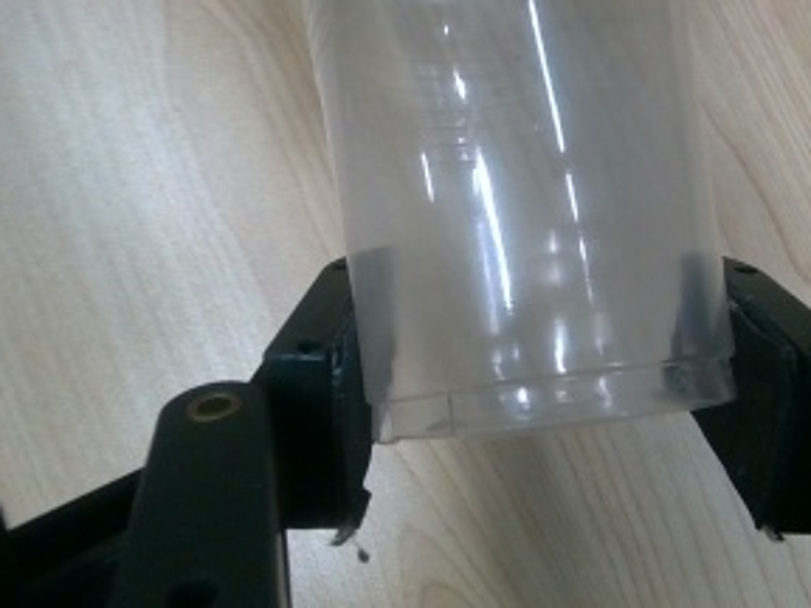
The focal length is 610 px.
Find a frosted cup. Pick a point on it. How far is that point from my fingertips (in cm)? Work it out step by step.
Where the fingertips would meet: at (523, 305), depth ≈ 11.2 cm
Frosted cup: at (499, 38), depth ≈ 7.5 cm
Ahead = object depth - fingertip depth = 7.5 - 11.2 = -3.7 cm
Right of the fingertips ≈ -0.6 cm
Down from the fingertips ≈ -3.5 cm
Total distance = sqrt(ahead^2 + right^2 + down^2) = sqrt((-3.7)^2 + (-0.6)^2 + (-3.5)^2) = 5.1 cm
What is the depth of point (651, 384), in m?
0.077
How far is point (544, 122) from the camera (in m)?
0.076
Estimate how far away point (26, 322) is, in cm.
15.6
